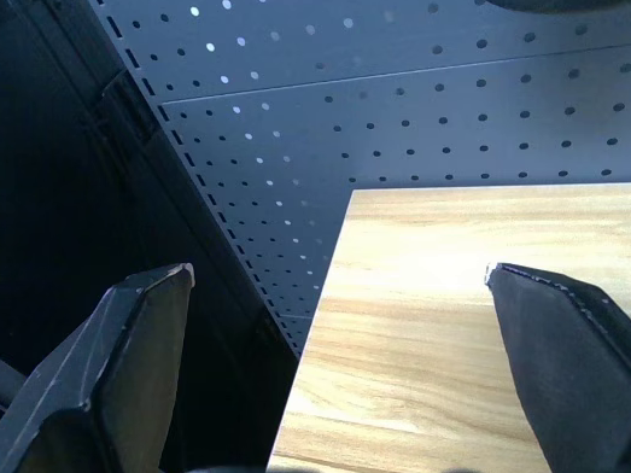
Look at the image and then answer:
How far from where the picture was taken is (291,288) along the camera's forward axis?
58.1 cm

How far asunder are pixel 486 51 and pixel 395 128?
82mm

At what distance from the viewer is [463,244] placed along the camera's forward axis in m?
0.32

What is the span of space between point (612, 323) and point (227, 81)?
0.34 metres

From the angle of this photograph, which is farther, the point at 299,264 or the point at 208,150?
the point at 299,264

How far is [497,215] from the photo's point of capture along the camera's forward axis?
0.33 metres

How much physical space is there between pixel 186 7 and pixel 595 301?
1.066 feet

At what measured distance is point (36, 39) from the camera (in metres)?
0.44

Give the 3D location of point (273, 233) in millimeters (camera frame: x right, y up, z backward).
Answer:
(-44, 3, -499)

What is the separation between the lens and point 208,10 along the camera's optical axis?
31.8cm

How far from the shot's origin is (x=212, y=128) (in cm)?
40.6

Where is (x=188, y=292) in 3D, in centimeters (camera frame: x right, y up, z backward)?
(-2.7, -1.2, -10.2)

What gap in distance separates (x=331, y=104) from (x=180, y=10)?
0.12m

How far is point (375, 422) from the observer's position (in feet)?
0.83

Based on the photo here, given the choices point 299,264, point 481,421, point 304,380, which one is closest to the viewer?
point 481,421

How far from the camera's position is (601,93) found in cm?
27.9

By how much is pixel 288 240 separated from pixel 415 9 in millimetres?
277

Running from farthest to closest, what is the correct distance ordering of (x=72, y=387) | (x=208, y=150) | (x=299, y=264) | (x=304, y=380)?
(x=299, y=264) > (x=208, y=150) > (x=304, y=380) > (x=72, y=387)

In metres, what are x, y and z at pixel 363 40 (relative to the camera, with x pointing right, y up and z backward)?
(0.030, 0.124, -0.301)

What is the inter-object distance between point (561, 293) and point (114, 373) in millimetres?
72

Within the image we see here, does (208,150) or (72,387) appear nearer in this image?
(72,387)

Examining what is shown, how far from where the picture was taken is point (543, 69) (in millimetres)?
278

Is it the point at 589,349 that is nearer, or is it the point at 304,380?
the point at 589,349
